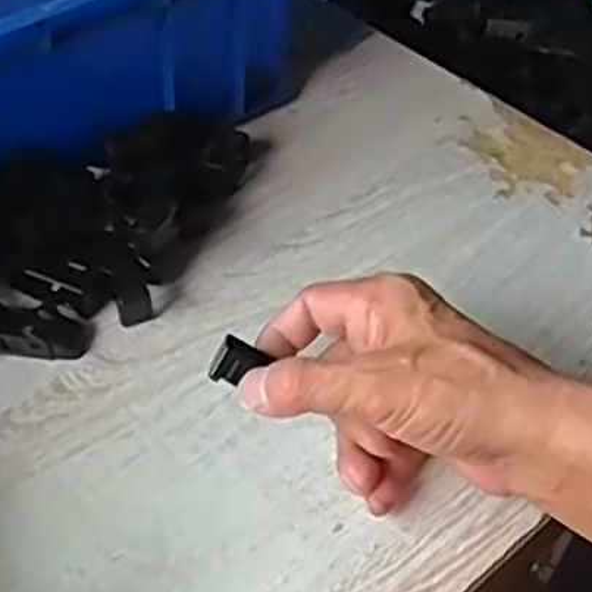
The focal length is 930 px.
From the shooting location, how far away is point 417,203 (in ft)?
1.83

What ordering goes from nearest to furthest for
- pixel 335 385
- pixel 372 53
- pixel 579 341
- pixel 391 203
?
pixel 335 385
pixel 579 341
pixel 391 203
pixel 372 53

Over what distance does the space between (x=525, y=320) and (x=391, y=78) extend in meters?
0.22

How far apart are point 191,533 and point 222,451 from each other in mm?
44

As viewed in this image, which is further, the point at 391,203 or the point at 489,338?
the point at 391,203

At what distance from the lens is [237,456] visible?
0.44 metres

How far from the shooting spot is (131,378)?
0.46 m

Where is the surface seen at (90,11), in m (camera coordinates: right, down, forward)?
(-0.105, -0.146, 0.466)

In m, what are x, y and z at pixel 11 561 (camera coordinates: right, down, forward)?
(-0.124, 0.116, 0.395)

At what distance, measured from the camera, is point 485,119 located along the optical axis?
60.5 centimetres

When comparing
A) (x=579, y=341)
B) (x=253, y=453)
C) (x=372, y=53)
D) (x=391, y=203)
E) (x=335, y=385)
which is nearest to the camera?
(x=335, y=385)

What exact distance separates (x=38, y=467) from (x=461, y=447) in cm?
19.3

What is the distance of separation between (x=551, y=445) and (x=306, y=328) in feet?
0.39

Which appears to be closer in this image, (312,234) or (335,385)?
(335,385)

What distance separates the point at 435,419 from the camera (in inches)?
14.54

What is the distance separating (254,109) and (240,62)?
0.04m

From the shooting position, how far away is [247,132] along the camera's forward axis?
1.936ft

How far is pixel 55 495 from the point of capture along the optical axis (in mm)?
417

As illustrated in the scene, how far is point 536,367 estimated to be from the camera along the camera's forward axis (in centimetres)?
37.3

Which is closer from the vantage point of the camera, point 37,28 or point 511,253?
point 37,28

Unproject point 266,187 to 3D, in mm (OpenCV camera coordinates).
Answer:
(-18, -65, 560)

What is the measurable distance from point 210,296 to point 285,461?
110 millimetres

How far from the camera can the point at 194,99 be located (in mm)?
551
